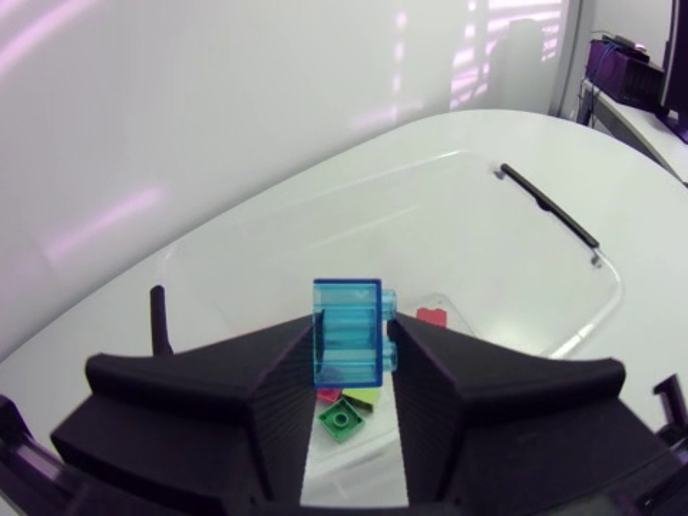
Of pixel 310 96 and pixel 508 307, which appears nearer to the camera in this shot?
pixel 508 307

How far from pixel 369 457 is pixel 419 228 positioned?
305 millimetres

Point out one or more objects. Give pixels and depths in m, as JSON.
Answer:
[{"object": "container", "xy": [512, 258], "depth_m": 0.397}, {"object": "blue brick", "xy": [349, 328], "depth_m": 0.099}]

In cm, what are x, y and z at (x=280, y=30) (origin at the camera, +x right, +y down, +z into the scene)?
(-9.7, -33.0, 38.5)

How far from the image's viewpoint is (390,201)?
1.607 feet

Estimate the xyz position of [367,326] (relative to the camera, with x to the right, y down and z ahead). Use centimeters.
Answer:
(0.7, 2.1, 9.8)

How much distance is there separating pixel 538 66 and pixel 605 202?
0.839m

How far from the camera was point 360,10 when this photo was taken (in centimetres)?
43.4

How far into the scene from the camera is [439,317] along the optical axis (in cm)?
30.7

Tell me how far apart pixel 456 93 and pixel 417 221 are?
49.1 centimetres

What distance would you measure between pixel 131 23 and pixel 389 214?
17.75 inches

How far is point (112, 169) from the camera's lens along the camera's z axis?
0.354 m

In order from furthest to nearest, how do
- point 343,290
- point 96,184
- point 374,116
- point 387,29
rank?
point 374,116 > point 387,29 > point 96,184 > point 343,290

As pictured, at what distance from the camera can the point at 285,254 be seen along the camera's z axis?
436 millimetres

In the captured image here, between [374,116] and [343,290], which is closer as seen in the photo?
[343,290]

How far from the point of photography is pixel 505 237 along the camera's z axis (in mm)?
423

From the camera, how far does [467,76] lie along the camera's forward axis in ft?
2.340

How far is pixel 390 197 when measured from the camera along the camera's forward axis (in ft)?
1.628
